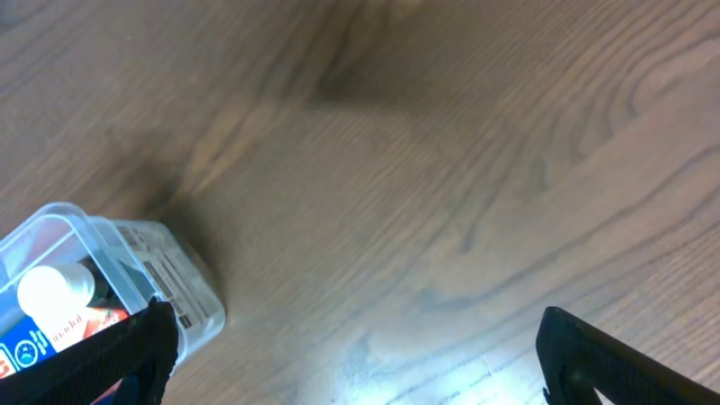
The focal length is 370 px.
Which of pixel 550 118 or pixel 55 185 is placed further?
pixel 55 185

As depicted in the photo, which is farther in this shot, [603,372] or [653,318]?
[653,318]

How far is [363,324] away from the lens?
290 millimetres

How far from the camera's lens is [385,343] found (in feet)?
0.944

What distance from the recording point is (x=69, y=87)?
1.072 ft

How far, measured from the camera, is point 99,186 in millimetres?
320

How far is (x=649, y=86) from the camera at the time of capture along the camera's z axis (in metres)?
0.271

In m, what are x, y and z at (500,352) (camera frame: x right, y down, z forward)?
(0.110, 0.116, 0.277)

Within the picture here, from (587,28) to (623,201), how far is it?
0.135m

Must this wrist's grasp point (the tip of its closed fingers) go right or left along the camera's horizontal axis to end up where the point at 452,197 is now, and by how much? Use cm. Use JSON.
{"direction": "right", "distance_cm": 7.5}

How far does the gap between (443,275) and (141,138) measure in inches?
11.08

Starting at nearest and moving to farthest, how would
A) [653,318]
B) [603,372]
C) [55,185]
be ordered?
[603,372] < [653,318] < [55,185]

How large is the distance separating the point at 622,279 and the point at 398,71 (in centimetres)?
23.2

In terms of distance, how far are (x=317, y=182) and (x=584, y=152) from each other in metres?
0.207

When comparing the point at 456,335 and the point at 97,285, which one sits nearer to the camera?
the point at 97,285

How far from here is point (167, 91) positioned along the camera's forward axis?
31.6cm

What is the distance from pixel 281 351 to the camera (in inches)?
11.70

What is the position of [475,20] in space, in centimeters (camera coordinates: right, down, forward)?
(9.4, -14.3, 28.7)

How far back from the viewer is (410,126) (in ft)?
0.954

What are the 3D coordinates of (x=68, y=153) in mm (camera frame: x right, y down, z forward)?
(-259, -43, 325)

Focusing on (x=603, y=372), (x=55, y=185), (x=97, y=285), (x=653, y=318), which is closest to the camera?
(x=603, y=372)

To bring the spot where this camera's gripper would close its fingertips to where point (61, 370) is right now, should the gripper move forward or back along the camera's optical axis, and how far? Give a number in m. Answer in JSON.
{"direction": "back", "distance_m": 0.034}

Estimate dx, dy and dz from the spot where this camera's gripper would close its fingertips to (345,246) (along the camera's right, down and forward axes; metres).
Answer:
(-0.008, 0.002, 0.199)

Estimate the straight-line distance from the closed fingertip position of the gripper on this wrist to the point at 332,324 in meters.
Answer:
0.209

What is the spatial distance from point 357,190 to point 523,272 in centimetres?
14.3

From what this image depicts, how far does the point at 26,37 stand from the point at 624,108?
1.691 ft

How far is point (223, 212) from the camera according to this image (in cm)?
30.6
